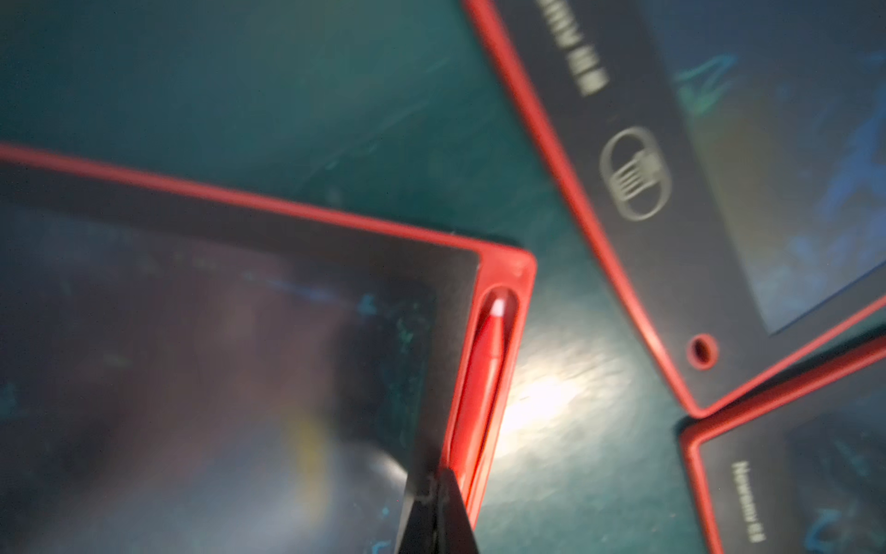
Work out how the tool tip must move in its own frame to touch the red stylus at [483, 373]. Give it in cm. Right: 1.3 cm; up: 3.2 cm; forward: 0.6 cm.
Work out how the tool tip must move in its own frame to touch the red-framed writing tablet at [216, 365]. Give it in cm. Left: 6.0 cm; up: 3.5 cm; forward: 0.6 cm.
